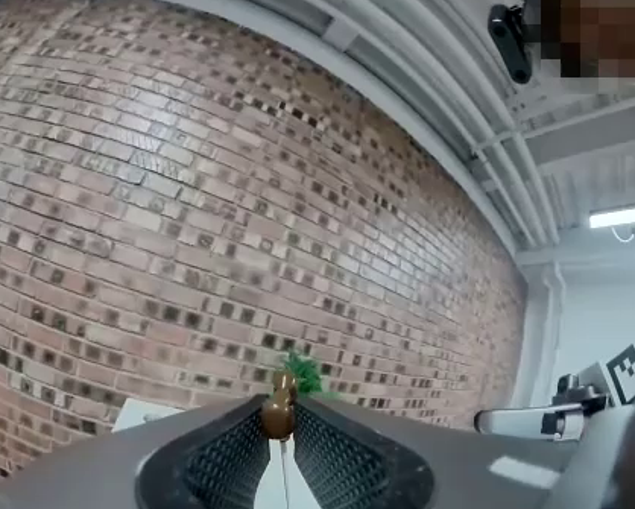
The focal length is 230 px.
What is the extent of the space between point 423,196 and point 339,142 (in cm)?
60.4

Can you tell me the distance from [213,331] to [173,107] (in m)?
0.773

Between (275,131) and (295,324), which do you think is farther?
(275,131)

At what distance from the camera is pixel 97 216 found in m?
0.476

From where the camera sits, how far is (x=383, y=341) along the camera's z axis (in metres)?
0.978

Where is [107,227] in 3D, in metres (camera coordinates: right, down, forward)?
(-0.581, -0.100, 0.487)

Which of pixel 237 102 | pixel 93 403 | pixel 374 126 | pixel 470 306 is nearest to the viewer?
pixel 93 403

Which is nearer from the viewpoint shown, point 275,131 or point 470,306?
point 275,131

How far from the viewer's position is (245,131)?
769mm

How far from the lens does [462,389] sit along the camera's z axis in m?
1.380

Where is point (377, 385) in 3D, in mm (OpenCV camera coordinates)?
(289, 576, 932)

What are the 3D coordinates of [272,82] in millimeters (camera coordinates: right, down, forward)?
(-161, -738, 872)

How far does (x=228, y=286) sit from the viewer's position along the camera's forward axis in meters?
0.656

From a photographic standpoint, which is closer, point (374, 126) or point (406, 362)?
point (406, 362)

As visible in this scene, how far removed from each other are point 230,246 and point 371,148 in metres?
0.858

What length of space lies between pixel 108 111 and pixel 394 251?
125.5 centimetres

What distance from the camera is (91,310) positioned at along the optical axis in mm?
429

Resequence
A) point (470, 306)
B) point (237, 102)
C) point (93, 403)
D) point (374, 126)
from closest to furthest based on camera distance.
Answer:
1. point (93, 403)
2. point (237, 102)
3. point (374, 126)
4. point (470, 306)

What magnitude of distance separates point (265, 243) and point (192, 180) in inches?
12.26

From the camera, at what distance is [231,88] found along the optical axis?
0.766 meters

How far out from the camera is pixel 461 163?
1709 mm

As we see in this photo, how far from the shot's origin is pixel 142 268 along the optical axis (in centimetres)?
52.7

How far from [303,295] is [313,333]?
0.145m
